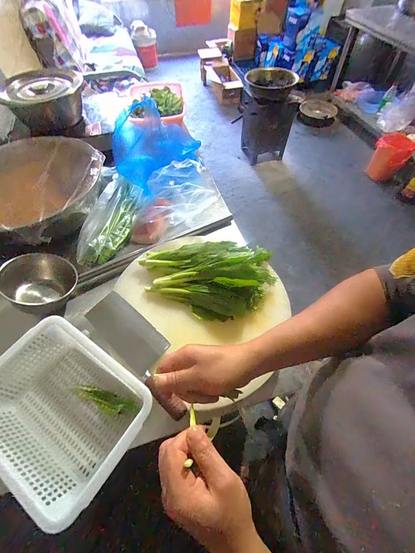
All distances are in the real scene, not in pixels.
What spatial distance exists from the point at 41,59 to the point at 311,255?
2.48 meters

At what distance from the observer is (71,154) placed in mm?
800

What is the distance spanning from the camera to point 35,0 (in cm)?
175.1

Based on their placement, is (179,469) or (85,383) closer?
(179,469)

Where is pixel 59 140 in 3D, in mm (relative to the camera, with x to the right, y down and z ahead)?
(-472, -435, 794)

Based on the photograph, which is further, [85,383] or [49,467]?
[85,383]

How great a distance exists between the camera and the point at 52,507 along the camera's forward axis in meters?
0.38

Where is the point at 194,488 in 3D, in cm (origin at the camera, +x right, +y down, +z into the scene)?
(-1.3, 20.0, 23.5)

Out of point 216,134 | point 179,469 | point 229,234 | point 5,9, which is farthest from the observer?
point 216,134

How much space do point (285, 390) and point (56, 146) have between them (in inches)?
37.90

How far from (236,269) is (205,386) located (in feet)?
0.97

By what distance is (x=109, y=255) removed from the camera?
2.268 feet

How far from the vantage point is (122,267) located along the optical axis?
67.0 centimetres

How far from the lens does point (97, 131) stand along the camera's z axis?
92.7 cm

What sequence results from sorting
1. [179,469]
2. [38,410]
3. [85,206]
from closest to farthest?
[179,469] < [38,410] < [85,206]

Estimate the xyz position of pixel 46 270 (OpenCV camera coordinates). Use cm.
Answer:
(-41.8, -1.7, 64.5)

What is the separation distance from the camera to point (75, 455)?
0.47m

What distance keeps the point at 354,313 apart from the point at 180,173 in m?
0.61

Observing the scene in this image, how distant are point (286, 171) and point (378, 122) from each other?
800 mm

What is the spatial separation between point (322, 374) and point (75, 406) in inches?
19.18

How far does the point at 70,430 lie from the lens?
1.625 feet

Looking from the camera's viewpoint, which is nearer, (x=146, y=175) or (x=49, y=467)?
(x=49, y=467)

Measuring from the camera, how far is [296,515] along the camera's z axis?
0.31 meters
